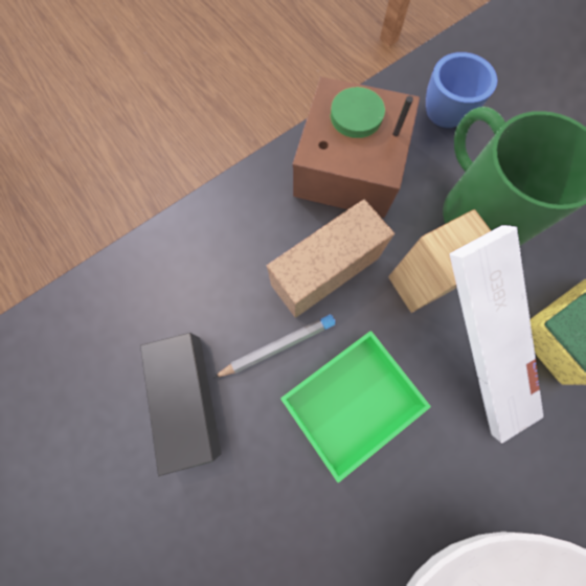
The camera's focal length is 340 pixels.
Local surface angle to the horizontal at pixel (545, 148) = 90 degrees
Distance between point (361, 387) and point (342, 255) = 11 cm
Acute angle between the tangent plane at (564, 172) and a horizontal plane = 90 degrees
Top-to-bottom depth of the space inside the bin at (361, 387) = 2 cm
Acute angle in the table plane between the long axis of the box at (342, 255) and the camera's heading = 56 degrees
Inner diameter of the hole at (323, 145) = 1 cm
